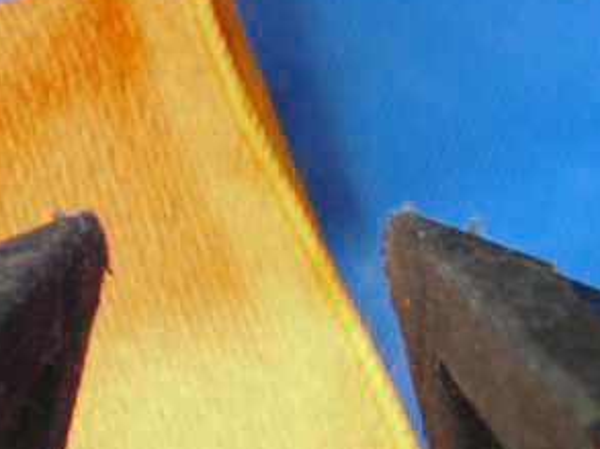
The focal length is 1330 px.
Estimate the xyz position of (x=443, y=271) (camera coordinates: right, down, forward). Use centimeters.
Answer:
(1.4, 0.5, 13.3)

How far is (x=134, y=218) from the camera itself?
222 millimetres

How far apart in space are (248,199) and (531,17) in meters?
0.061

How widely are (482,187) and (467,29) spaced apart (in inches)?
1.11

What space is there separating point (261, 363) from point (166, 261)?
0.076 feet

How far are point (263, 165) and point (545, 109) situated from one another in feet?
0.173

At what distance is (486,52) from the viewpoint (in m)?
0.236

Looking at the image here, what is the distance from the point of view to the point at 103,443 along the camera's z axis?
21.9 centimetres

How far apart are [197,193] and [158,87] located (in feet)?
0.062

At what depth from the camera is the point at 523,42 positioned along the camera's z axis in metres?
0.237

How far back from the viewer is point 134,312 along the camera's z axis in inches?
8.68

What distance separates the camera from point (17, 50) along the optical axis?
21.9 cm

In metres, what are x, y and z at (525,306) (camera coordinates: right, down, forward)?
(0.019, 0.007, 0.114)

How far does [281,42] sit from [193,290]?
0.151 feet

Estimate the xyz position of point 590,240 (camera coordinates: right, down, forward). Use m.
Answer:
(0.051, 0.003, 0.235)

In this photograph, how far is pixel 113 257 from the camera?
0.724 feet

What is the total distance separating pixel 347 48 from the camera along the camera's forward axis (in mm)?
233

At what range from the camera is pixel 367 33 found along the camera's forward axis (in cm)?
23.3
